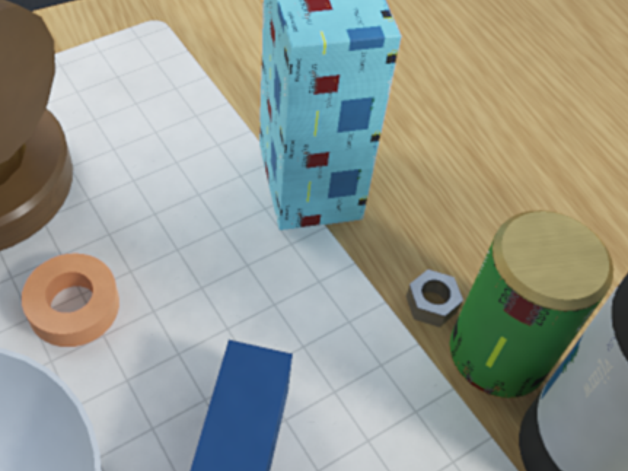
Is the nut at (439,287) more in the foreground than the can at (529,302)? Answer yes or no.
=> No
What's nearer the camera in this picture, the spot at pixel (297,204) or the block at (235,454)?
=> Measured from the camera, the closer of the spot at pixel (297,204) and the block at (235,454) is the block at (235,454).
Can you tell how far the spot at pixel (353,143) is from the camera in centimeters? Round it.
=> From where the picture was taken, the spot at pixel (353,143) is about 52 centimeters away.
